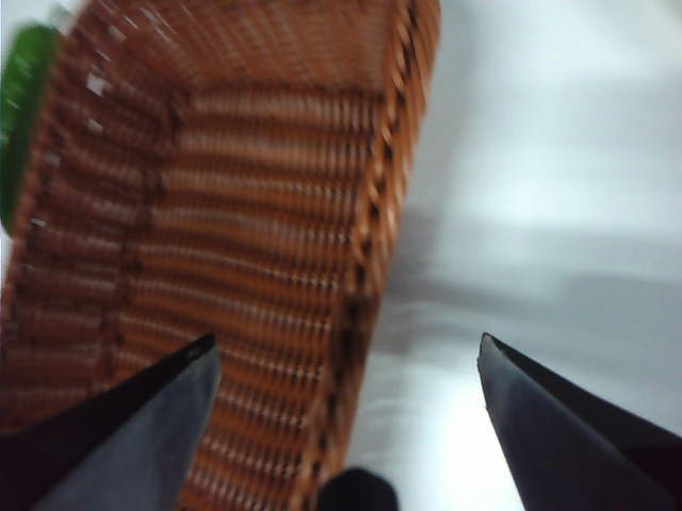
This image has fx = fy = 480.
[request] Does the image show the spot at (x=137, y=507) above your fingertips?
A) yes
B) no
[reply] B) no
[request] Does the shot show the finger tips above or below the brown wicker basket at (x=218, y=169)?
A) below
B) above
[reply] A) below
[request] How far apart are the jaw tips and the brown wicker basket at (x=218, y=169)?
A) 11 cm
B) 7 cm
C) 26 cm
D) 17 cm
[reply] D) 17 cm
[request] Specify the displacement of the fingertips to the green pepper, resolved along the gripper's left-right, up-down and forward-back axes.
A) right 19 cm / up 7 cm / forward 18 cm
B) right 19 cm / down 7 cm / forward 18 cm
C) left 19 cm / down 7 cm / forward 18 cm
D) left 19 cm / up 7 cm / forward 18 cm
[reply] D) left 19 cm / up 7 cm / forward 18 cm
